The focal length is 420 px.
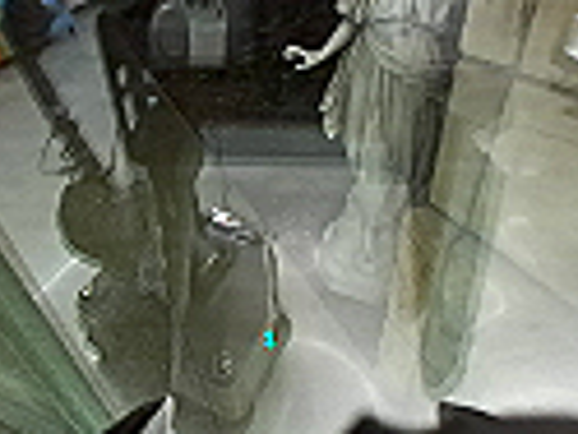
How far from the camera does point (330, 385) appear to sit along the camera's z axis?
4.443 ft

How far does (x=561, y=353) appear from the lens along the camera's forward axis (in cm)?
150.1

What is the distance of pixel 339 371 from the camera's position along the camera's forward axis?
139.2 centimetres

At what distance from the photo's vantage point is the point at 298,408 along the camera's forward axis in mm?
1291

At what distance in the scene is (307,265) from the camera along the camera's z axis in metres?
1.706

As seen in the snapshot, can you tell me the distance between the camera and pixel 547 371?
4.785 feet

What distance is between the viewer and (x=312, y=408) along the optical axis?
129.5 cm

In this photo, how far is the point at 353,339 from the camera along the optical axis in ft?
4.842
